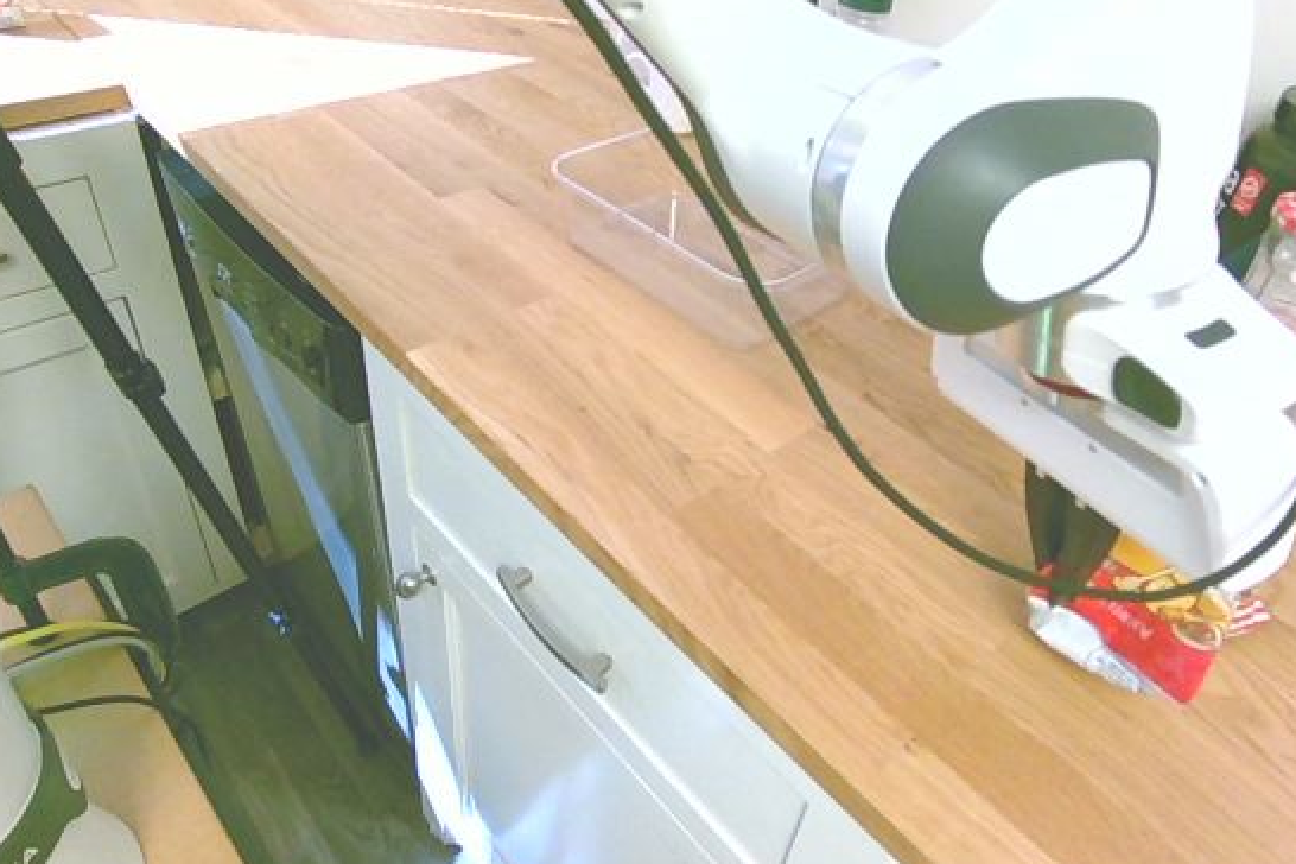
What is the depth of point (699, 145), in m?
0.413
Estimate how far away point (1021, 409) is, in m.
0.464
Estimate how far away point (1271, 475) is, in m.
0.357
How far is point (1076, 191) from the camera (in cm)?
30.1
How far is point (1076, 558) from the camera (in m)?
0.474
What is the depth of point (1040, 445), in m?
0.459
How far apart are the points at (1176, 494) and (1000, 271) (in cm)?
15.3
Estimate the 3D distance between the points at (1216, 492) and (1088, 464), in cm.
7.6
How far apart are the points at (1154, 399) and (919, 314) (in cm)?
11.2
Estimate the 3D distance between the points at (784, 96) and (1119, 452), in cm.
21.6
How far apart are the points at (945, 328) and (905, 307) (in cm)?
1.8
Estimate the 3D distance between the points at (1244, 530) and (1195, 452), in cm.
3.7
